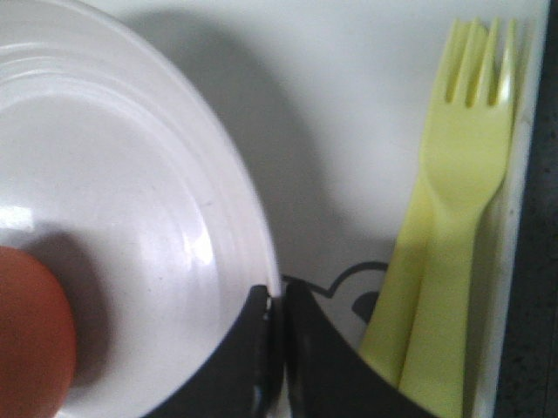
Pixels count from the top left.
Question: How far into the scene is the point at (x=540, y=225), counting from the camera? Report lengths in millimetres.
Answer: Maybe 134 mm.

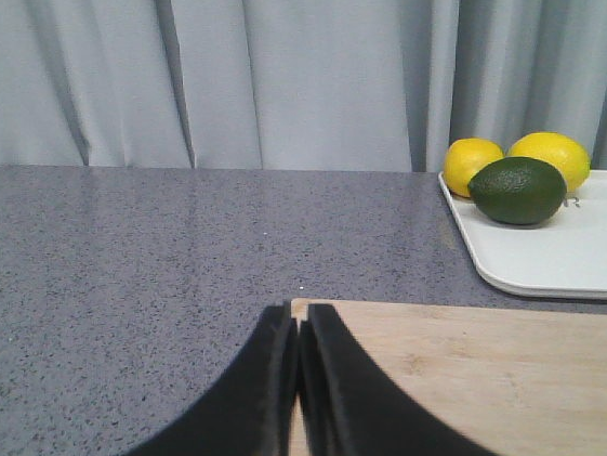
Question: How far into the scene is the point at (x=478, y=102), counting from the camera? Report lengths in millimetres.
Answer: Maybe 664 mm.

